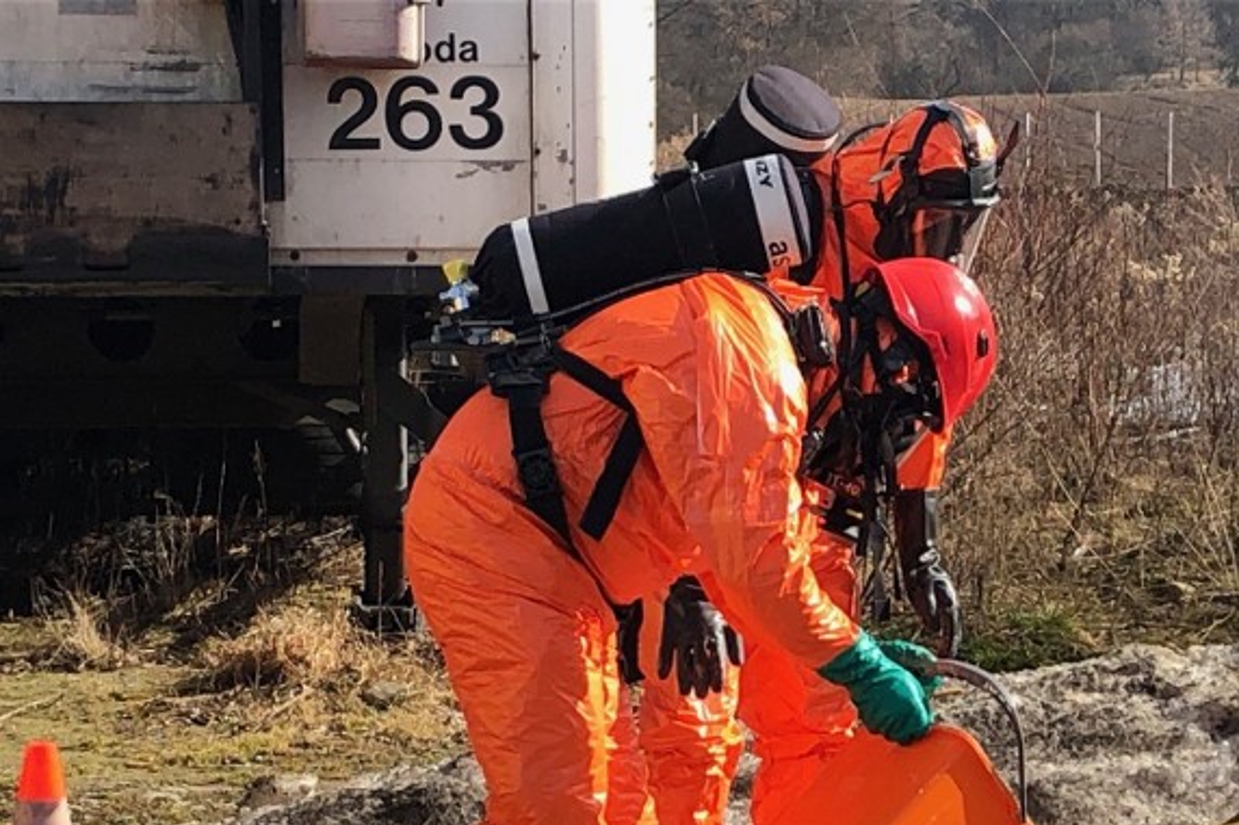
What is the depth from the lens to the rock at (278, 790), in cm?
748.4
